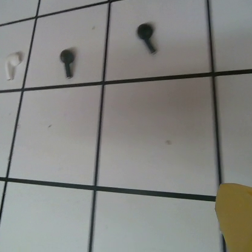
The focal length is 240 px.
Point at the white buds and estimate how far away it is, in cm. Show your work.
Location: (13, 65)
Endpoints: (6, 76), (18, 51)
Span in pixels = sqrt((18 - 6)^2 + (76 - 51)^2) = 28 px
Actual span: about 3.5 cm
Depth = focal length * actual span / span in pixels = 240 * 3.5 / 28 = 30.0 cm
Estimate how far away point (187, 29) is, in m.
0.224
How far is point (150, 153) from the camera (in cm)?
20.2
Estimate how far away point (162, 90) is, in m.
0.215
